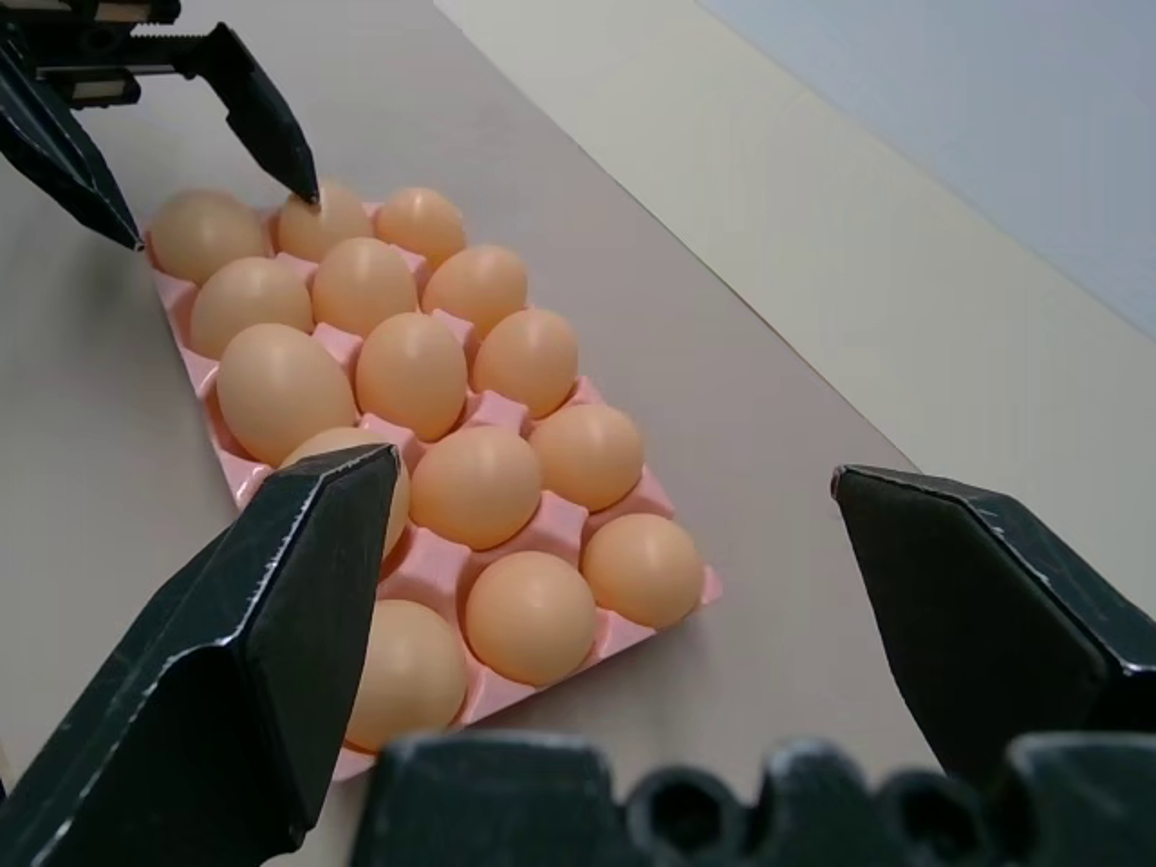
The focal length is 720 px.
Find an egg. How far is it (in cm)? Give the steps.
Position in the image: (282, 389)
Opposite edges: (222, 418), (332, 359)
Size in the image = sqrt((332 - 222)^2 + (418 - 359)^2) = 125 px
Actual size ≈ 3.8 cm
Depth = focal length * actual size / size in the image = 720 * 3.8 / 125 = 21.9 cm
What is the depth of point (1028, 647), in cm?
6.4
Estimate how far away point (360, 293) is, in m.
0.268
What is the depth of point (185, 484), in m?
0.242
